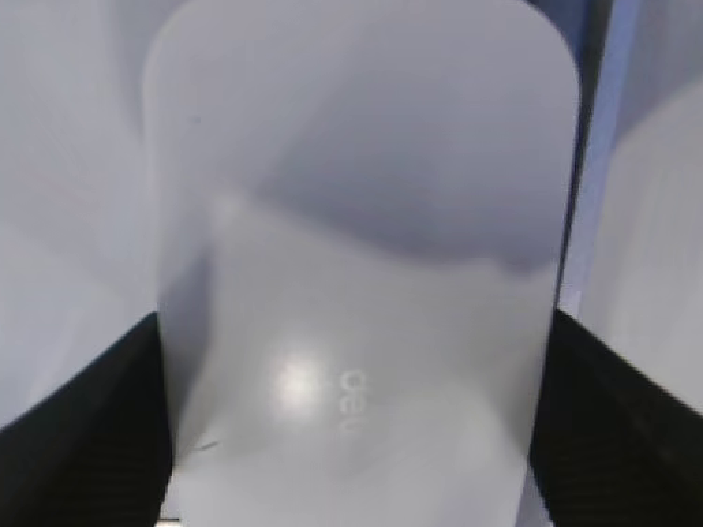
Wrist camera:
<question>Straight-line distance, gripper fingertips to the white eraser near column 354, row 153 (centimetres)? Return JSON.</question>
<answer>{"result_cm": 4.2}</answer>
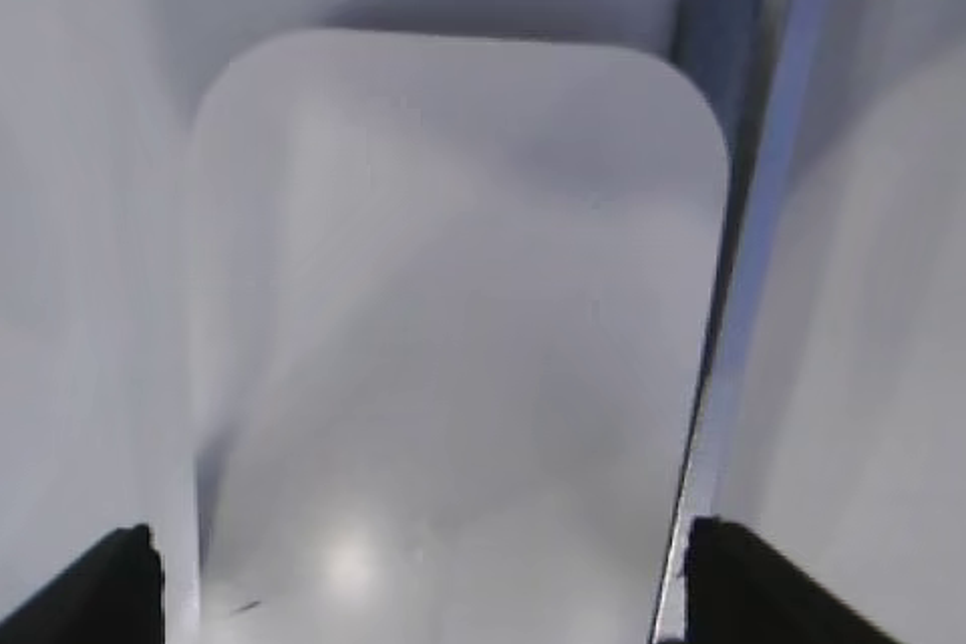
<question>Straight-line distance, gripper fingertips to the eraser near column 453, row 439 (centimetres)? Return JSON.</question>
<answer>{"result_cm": 1.9}</answer>
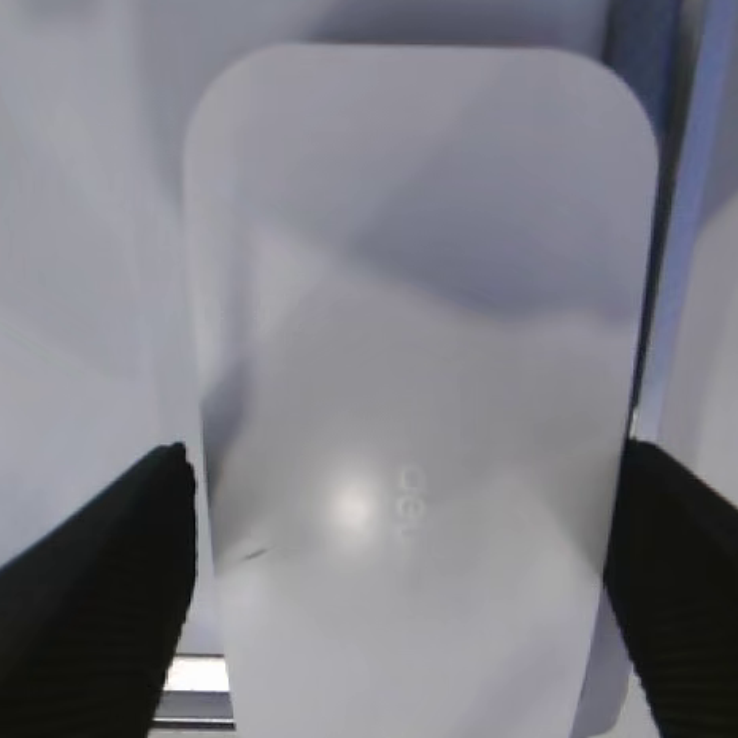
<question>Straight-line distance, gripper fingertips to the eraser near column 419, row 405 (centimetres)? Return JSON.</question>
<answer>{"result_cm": 1.9}</answer>
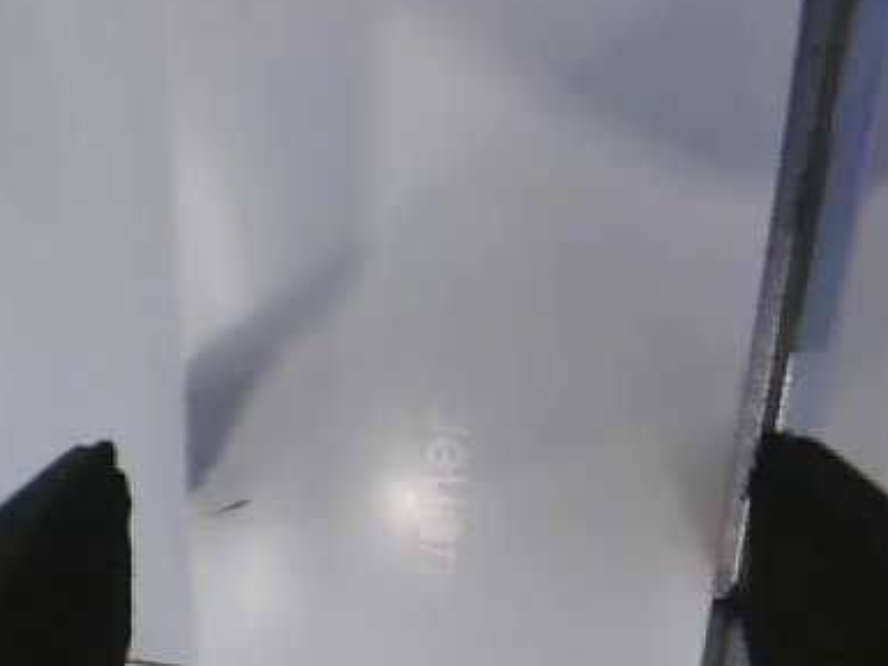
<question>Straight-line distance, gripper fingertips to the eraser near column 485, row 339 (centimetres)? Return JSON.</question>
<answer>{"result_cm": 1.9}</answer>
